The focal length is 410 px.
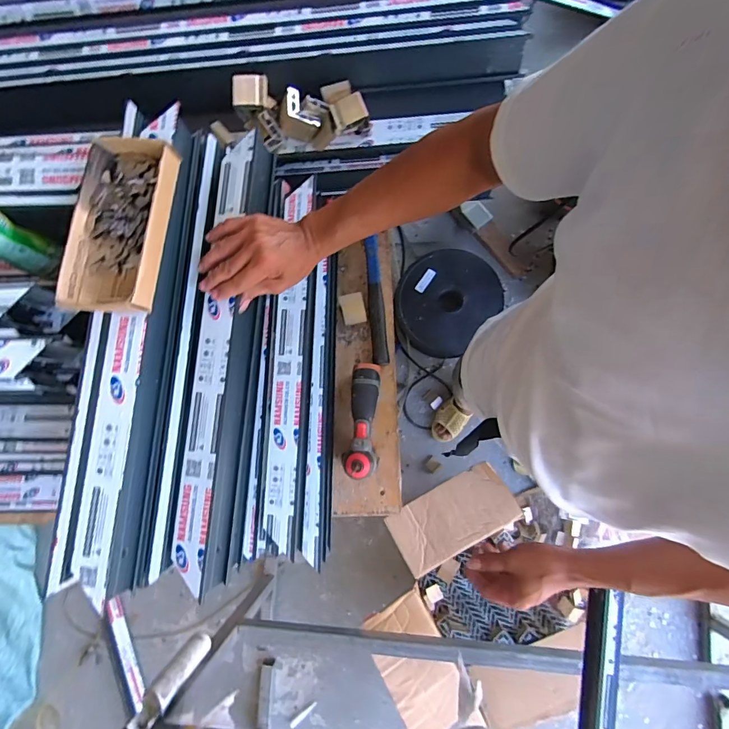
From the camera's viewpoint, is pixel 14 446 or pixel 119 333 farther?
pixel 14 446

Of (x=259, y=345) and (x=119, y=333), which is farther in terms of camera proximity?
(x=259, y=345)

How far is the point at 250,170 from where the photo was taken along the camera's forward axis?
53.6 cm

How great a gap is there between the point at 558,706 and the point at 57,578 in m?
1.221

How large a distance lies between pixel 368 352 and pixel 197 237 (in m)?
0.345

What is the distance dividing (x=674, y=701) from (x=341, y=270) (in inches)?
63.40

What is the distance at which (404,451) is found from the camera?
139.0cm

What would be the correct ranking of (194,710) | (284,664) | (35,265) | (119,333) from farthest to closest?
(284,664) → (194,710) → (35,265) → (119,333)

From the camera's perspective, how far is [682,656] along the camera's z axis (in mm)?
1217

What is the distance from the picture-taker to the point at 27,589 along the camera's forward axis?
1.361m

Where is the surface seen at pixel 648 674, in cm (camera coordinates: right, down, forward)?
(65.4, 71.3, 95.3)

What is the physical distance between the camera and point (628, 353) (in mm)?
268

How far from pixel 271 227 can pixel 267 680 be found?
1.442 metres

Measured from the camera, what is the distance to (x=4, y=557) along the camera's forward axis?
4.302 ft

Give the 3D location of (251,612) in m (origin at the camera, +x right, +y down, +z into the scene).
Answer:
(-0.337, 0.739, 1.235)

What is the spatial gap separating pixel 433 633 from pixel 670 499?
95.5cm

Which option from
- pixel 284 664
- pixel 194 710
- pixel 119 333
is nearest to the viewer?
pixel 119 333

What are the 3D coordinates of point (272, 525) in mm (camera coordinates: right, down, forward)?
(-127, 222, 572)

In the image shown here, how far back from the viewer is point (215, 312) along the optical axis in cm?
51.4

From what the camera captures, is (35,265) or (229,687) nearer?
(35,265)

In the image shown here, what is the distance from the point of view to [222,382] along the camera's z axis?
0.496 metres

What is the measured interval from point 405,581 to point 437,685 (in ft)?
1.053

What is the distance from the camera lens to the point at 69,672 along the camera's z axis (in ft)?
4.356
